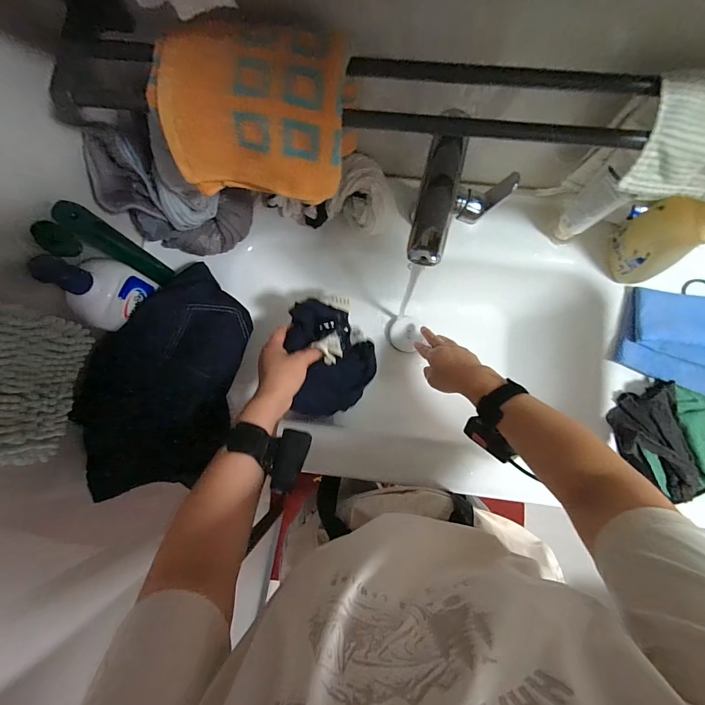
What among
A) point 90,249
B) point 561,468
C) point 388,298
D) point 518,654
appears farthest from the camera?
point 388,298

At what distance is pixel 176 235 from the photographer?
52.5 centimetres

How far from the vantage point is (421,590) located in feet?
0.840

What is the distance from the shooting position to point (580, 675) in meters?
0.198

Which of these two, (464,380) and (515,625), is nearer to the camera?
(515,625)

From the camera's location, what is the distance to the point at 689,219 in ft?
1.342

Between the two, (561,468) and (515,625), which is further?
(561,468)

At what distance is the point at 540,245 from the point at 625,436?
0.303 meters

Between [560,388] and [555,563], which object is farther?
[560,388]

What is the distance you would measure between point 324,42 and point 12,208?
0.366 metres

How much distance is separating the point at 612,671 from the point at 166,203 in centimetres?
60.6

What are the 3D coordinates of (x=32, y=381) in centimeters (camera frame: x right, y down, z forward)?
(-31.8, 2.8, 35.8)

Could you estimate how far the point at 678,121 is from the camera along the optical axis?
0.982ft

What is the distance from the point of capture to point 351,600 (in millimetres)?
240

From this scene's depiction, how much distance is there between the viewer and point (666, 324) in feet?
1.644

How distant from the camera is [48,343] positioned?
0.375 m

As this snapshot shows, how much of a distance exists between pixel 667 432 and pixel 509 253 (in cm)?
33.7

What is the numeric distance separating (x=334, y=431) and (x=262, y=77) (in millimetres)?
472

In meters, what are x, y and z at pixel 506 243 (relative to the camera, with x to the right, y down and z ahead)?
(0.257, -0.182, 0.600)

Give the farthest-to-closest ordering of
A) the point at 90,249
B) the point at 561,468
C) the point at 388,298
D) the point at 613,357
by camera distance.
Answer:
1. the point at 388,298
2. the point at 613,357
3. the point at 90,249
4. the point at 561,468

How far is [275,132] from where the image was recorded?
0.328m

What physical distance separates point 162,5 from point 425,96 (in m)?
0.366

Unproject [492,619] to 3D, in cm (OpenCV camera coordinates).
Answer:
(8.6, 16.5, 22.2)
